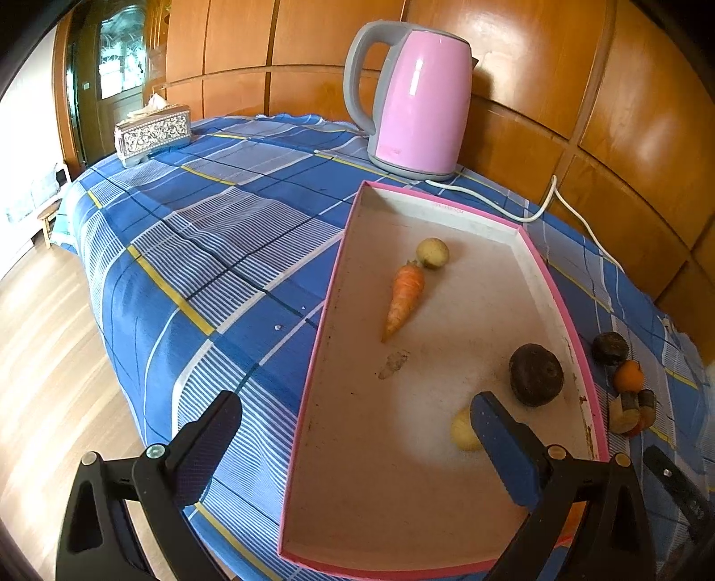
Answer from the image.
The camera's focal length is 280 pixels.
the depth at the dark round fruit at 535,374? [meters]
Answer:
~0.141m.
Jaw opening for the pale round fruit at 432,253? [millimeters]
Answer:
~28mm.
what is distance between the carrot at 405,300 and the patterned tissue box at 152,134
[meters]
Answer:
~0.588m.
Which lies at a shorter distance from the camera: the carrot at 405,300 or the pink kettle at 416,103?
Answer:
The carrot.
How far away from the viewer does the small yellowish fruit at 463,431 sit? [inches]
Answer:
~4.7in.
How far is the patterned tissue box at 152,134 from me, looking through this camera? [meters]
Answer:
~0.351m.
